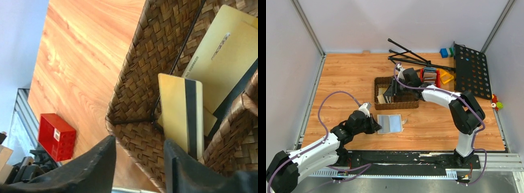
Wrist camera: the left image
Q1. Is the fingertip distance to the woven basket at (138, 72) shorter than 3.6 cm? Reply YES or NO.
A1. NO.

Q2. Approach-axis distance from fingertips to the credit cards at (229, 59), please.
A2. Roughly 9.0 cm.

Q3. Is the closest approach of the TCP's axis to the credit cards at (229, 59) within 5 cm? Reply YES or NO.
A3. NO.

